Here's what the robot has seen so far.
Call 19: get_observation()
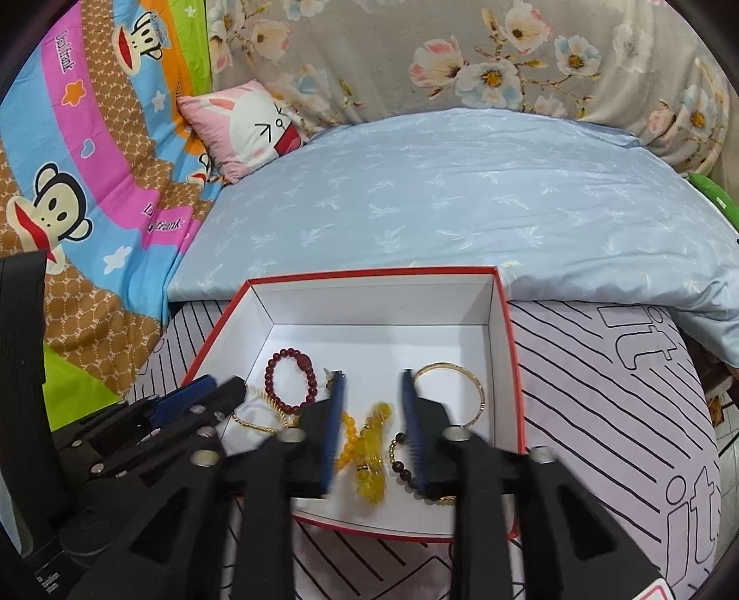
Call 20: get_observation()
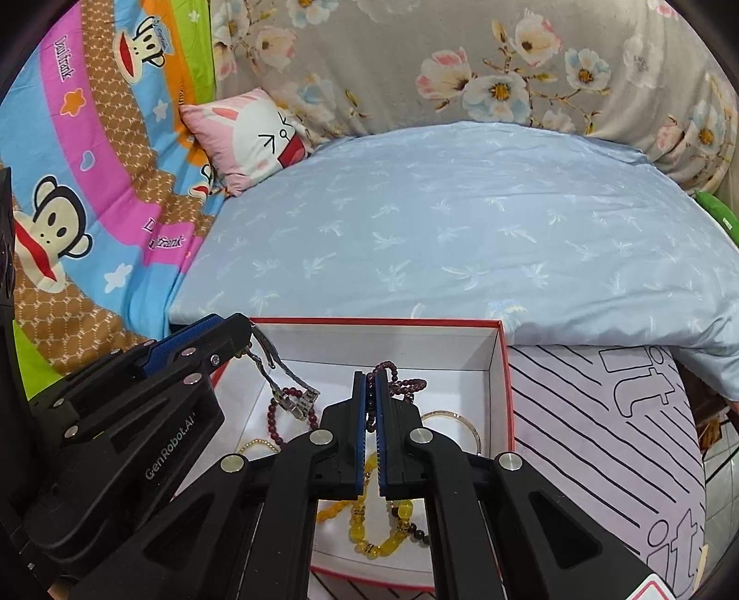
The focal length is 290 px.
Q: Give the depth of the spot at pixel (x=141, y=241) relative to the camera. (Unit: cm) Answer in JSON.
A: {"estimate_cm": 40.0}
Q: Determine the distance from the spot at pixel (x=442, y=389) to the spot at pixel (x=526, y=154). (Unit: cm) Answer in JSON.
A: {"estimate_cm": 65.9}
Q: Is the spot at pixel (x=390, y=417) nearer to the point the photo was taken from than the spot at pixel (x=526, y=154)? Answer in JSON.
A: {"estimate": true}
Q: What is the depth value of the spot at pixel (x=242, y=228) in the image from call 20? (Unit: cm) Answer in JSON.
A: {"estimate_cm": 50.0}
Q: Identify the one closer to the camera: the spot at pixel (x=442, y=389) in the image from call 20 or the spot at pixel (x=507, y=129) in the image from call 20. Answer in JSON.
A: {"estimate": "spot at pixel (x=442, y=389) in the image from call 20"}
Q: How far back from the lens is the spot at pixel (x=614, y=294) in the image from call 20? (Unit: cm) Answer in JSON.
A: {"estimate_cm": 22.6}
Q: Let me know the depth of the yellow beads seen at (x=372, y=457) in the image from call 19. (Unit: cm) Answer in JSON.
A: {"estimate_cm": 17.7}
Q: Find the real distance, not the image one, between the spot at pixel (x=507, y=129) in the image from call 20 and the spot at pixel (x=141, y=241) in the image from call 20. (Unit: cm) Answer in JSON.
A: {"estimate_cm": 97.9}
